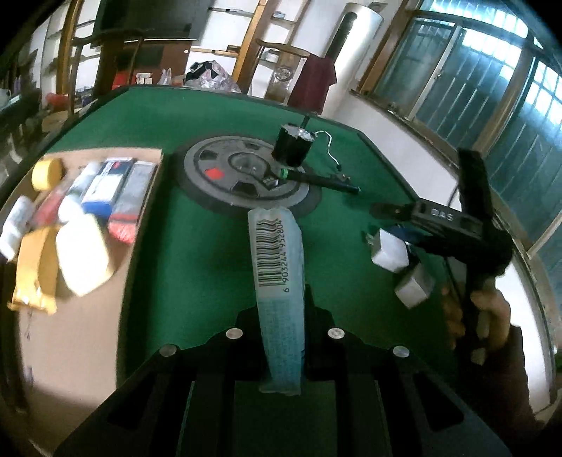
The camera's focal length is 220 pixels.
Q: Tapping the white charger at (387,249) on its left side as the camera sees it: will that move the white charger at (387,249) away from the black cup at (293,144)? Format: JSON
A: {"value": "yes"}
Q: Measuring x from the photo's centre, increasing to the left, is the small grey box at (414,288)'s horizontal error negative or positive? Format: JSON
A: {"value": "negative"}
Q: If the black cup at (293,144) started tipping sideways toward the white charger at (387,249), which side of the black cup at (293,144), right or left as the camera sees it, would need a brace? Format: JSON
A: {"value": "right"}
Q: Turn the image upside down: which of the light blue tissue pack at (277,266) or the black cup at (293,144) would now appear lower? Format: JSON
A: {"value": "the black cup"}
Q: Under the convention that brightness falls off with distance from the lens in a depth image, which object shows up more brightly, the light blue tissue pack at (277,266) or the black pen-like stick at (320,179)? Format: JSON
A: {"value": "the light blue tissue pack"}
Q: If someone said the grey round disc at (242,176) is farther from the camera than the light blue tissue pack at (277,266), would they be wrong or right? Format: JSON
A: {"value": "right"}
